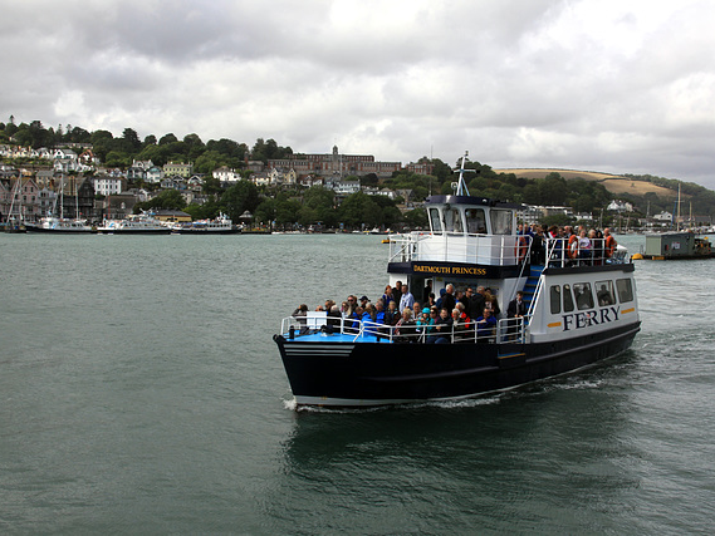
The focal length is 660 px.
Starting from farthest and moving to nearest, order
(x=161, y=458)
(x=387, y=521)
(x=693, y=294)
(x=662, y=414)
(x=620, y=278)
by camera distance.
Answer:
(x=693, y=294) > (x=620, y=278) > (x=662, y=414) > (x=161, y=458) > (x=387, y=521)

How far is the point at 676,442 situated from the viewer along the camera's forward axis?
15097 millimetres

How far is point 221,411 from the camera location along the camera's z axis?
1664cm

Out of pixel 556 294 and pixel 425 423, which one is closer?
pixel 425 423

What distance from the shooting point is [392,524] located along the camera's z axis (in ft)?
35.9

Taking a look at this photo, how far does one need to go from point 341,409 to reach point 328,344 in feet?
7.03

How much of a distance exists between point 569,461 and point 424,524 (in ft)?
14.3

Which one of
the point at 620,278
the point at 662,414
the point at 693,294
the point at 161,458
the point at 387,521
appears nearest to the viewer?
the point at 387,521

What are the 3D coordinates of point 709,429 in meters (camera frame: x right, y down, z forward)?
(8.53, 3.93, 15.95)

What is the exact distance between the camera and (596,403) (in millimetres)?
17781

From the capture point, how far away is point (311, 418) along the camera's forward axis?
50.4 feet

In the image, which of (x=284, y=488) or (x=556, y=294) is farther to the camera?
(x=556, y=294)

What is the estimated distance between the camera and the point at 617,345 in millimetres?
22230

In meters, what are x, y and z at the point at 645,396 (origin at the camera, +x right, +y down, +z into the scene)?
(8.20, 3.65, 18.74)

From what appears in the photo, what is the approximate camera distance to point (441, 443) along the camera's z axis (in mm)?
14212

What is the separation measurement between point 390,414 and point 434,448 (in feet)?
5.72

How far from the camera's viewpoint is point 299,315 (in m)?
15.8

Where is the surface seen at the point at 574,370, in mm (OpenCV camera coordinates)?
(6640, 3149, 20079)

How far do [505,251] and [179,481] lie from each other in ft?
35.0

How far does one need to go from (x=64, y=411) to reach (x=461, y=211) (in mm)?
11788

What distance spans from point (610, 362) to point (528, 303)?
599 cm

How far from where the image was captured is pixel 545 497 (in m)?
12.1

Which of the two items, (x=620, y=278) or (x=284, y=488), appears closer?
(x=284, y=488)
